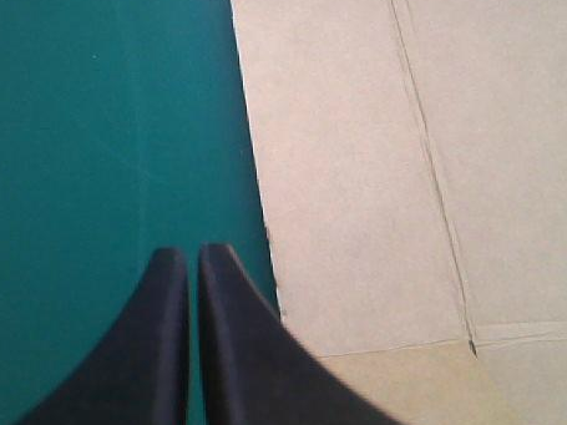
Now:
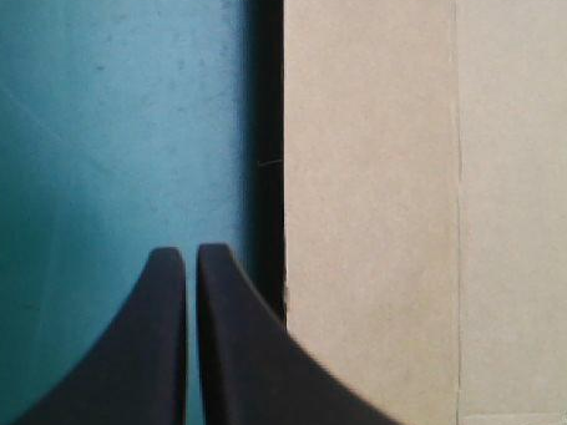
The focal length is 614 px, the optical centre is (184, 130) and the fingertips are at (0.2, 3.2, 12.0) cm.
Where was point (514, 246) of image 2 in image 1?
[493, 176]
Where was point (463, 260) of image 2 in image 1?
[440, 194]
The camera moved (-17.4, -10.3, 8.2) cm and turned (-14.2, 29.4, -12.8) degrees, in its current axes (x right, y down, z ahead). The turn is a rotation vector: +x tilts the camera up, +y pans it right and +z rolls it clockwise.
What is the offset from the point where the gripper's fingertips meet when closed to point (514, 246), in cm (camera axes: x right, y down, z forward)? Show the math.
Same point in image 1: (493, 176)
Lens distortion: small
Without the rotation = (493, 176) rotated by (14.2, -29.4, 12.8) degrees = (157, 51)
Parallax in x = 157 - 514 = -357 px
Pixels from centre = 157 - 184 = -27 px
Depth = (focal length × move right - pixels from centre × move ahead) / parallax = (614 × (-17.4) - (-27) × 8.2) / (-357) = (-10683.6 - (-221.4)) / (-357) = -10462.2 / (-357) = 29.3 cm
Right of the camera ≈ 15.5 cm
Down from the camera ≈ 5.5 cm
From the fingertips = (right, down, depth) - fingertips = (15.5, 5.5, 29.3) - (0.2, 3.2, 12.0) = (15.3, 2.3, 17.3) cm
Between the fingers? no
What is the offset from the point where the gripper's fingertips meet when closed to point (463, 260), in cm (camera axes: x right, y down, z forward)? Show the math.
Same point in image 1: (440, 194)
Lens distortion: small
Without the rotation = (440, 194) rotated by (14.2, -29.4, 12.8) degrees = (110, 57)
Parallax in x = 110 - 463 = -353 px
Pixels from centre = 110 - 184 = -74 px
Depth = (focal length × move right - pixels from centre × move ahead) / parallax = (614 × (-17.4) - (-74) × 8.2) / (-353) = (-10683.6 - (-606.8)) / (-353) = -10076.8 / (-353) = 28.5 cm
Right of the camera ≈ 12.8 cm
Down from the camera ≈ 6.0 cm
From the fingertips = (right, down, depth) - fingertips = (12.8, 6.0, 28.5) - (0.2, 3.2, 12.0) = (12.6, 2.8, 16.5) cm
Between the fingers? no
